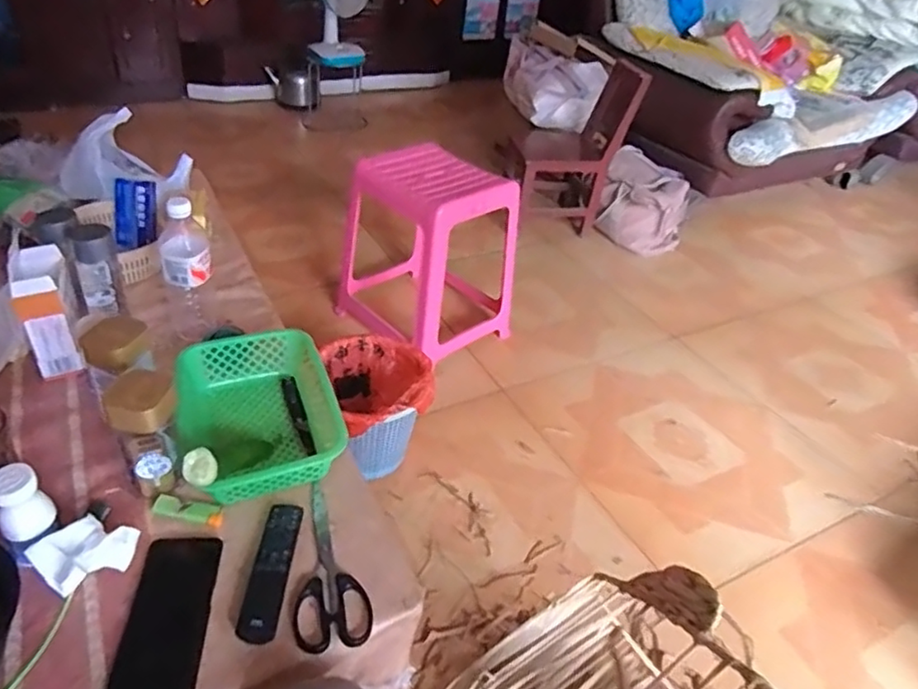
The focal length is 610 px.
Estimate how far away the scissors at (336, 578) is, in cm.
65.0
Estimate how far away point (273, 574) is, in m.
0.619
